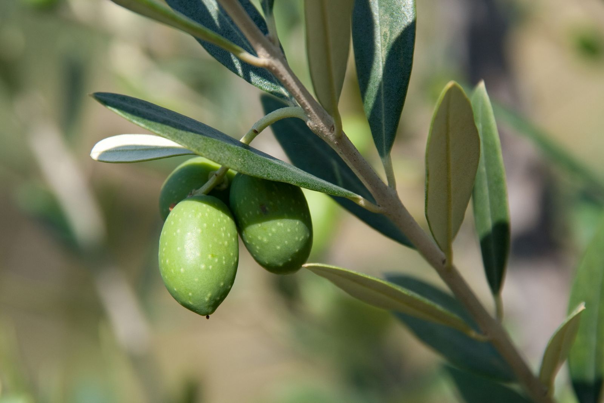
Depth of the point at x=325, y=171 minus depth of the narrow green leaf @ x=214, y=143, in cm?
That's about 4.1 centimetres.
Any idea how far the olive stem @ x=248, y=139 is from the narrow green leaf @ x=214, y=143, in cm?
roughly 1.6 centimetres
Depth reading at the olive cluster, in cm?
16.8 centimetres from the camera.
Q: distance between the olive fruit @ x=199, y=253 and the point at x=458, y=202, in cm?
Looks like 5.2 centimetres.
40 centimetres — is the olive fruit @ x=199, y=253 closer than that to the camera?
yes
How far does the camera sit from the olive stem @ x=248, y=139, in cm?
The camera is 16.5 centimetres from the olive stem @ x=248, y=139.
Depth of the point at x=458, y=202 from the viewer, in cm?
It's 17.3 centimetres away.
